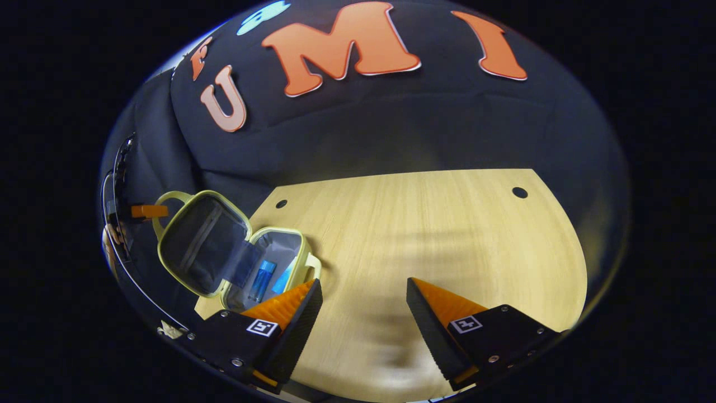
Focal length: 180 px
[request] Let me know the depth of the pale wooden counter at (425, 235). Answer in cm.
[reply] About 40.3 centimetres.
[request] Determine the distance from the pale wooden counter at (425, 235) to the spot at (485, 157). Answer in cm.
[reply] About 36.5 centimetres.
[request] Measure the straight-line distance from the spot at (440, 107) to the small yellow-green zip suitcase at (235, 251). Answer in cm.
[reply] About 74.3 centimetres.
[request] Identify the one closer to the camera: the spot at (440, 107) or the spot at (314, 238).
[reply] The spot at (440, 107).
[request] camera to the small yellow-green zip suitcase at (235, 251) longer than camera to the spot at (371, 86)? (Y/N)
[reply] Y.
